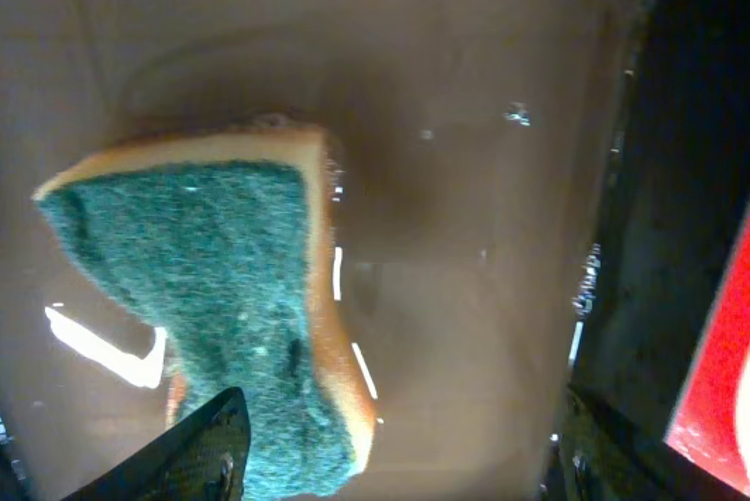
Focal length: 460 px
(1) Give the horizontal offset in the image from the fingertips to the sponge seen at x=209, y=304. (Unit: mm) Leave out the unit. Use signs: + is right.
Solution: -47
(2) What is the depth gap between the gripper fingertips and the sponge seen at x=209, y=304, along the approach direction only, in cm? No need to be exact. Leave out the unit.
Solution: 2
